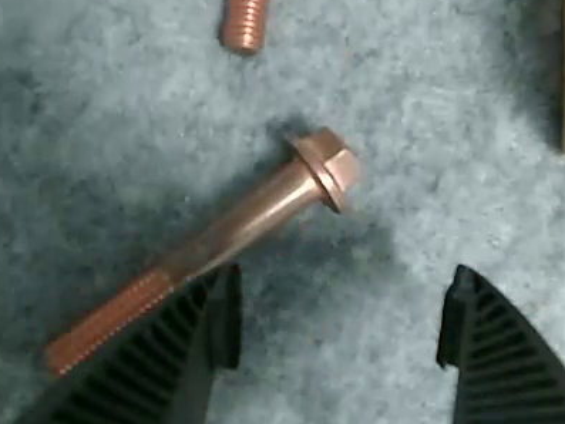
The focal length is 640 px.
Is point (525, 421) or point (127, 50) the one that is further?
point (127, 50)

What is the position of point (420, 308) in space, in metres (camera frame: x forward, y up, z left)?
(0.137, -0.020, -0.029)

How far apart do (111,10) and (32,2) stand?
1.7cm

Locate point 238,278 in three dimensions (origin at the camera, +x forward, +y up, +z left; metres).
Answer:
(0.126, -0.013, 0.009)

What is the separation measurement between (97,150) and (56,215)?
0.052ft

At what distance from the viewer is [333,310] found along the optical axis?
0.14 meters

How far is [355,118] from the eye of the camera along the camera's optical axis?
0.462 feet

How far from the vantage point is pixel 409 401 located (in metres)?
0.13

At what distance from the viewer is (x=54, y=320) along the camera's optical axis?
13.1 centimetres

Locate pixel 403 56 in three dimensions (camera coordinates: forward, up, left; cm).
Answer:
(14.4, 3.5, -2.8)

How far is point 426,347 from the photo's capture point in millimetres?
136

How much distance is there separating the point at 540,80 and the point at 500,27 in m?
0.01

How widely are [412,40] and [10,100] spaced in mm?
89

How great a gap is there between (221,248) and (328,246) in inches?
0.93

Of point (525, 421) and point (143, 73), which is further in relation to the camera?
point (143, 73)

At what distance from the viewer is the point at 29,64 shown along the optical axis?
0.14 metres

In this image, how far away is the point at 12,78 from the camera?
0.14 meters

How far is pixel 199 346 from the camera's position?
106mm

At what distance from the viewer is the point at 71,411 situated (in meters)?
0.09

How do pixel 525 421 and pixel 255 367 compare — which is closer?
pixel 525 421
